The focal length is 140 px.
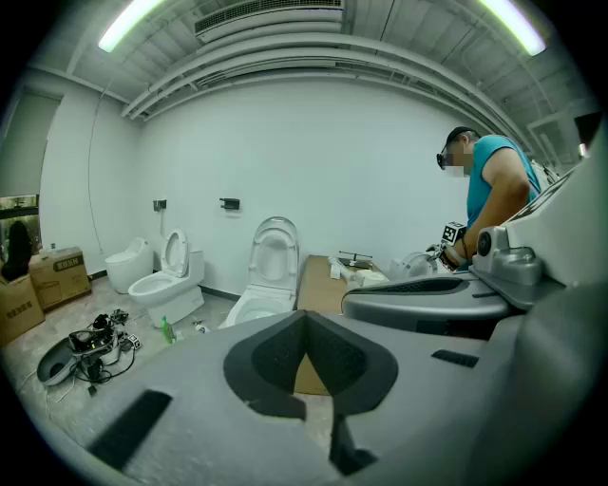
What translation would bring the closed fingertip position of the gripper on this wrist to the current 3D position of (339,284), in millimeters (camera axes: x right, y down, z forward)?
(193, 193, 669)

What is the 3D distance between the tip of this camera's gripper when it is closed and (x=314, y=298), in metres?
0.541

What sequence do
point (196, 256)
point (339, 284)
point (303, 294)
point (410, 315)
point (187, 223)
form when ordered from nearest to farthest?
point (410, 315) → point (303, 294) → point (339, 284) → point (196, 256) → point (187, 223)

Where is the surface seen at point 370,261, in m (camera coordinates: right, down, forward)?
(0.588, 0.185, 1.206)

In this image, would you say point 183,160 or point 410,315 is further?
point 183,160

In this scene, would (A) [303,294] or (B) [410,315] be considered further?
(A) [303,294]

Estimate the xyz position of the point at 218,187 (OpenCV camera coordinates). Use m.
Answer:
(-0.880, -0.555, 1.317)

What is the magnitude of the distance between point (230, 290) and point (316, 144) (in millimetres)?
1761

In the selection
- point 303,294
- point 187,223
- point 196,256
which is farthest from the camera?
point 187,223

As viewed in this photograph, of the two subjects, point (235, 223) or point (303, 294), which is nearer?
point (303, 294)

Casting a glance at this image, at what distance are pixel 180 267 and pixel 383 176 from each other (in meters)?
2.023

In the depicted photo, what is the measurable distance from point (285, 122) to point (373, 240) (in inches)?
54.36

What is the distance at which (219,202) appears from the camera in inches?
52.85

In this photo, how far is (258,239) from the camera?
1.006m

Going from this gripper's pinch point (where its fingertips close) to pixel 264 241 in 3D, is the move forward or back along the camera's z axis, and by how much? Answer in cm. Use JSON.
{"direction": "forward", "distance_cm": 96.4}

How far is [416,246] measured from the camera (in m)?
1.181

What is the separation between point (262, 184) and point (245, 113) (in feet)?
2.775

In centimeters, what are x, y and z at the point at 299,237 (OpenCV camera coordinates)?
(-3.8, -2.8, 130.2)

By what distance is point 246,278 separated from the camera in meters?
1.438

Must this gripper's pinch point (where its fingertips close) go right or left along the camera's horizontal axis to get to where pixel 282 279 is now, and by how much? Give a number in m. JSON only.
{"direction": "left", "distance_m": 0.163}

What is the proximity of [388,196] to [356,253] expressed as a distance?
1.936ft

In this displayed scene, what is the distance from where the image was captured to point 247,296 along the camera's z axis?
94.0 cm

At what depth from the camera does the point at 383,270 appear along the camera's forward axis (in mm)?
1240

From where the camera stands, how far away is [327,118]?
108.5 cm

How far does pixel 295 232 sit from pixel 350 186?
62.8 cm

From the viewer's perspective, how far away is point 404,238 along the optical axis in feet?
3.894

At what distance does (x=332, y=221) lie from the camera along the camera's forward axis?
1.244m
